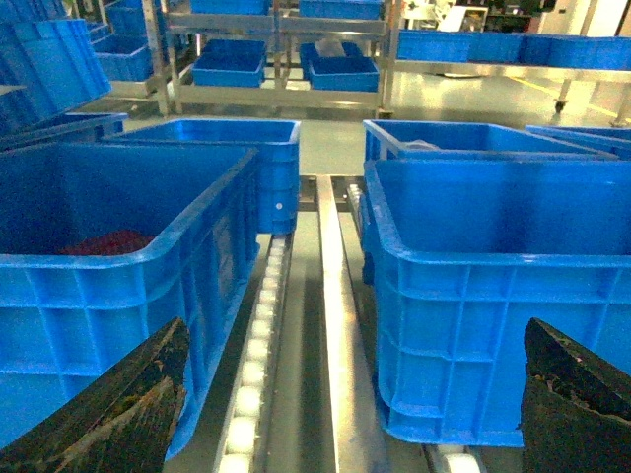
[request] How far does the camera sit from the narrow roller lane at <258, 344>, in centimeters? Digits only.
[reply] 43.9
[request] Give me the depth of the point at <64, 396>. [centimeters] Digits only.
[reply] 24.9
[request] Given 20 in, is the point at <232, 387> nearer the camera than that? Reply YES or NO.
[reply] YES.
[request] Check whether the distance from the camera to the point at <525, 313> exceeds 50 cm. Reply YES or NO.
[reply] NO.
